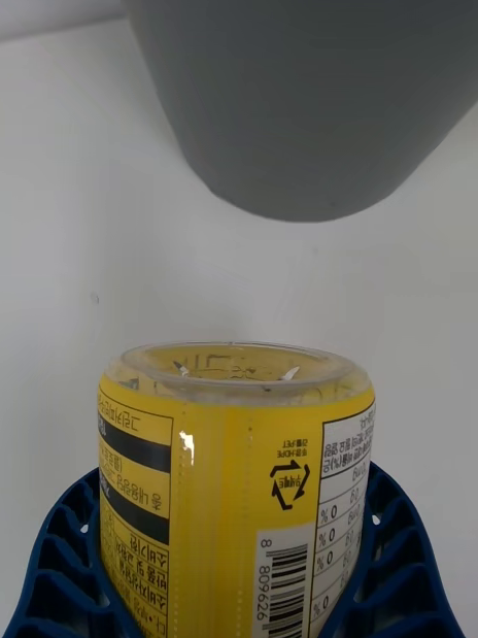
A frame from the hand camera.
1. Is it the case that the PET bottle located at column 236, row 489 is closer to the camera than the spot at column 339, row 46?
yes
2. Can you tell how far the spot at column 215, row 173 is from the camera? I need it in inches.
8.5 in.
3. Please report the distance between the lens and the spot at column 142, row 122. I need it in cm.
25.2 cm.
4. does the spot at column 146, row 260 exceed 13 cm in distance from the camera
yes
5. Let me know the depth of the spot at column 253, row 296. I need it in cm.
Roughly 22.2 cm from the viewpoint.
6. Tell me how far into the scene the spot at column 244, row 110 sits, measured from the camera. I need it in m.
Estimated at 0.151 m.
